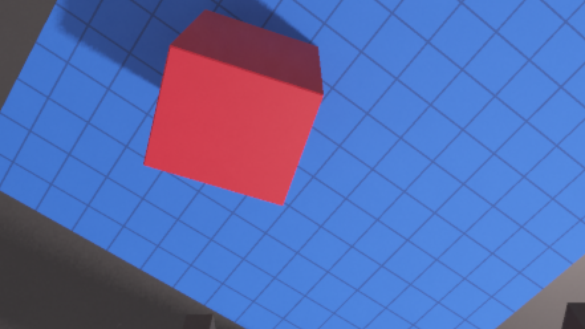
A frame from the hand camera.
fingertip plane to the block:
11 cm
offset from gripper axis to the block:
left: 5 cm; up: 2 cm
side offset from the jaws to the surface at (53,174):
left: 18 cm
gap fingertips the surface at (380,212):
21 cm
